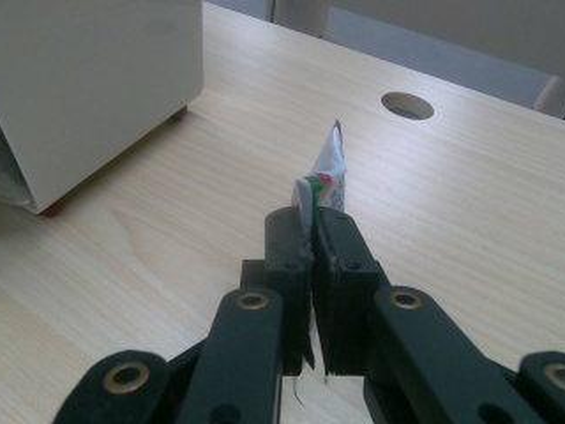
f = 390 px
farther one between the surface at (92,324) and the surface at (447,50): surface at (447,50)
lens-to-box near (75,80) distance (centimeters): 18
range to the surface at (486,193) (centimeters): 28
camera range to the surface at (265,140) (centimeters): 29
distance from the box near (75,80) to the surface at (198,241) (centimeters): 10
